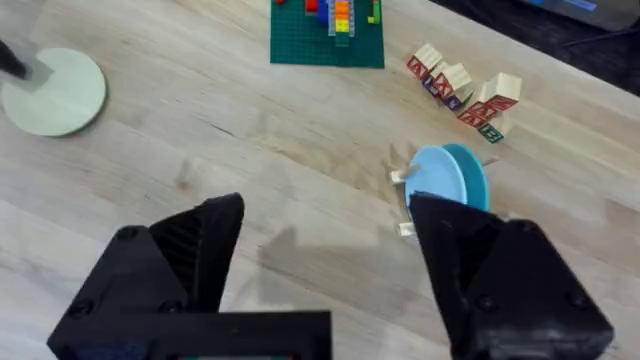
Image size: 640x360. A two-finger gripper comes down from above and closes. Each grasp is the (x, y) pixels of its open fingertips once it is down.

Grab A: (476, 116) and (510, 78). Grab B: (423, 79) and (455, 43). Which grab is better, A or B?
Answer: A

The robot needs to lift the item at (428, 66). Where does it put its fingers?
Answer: [[425, 97], [456, 59]]

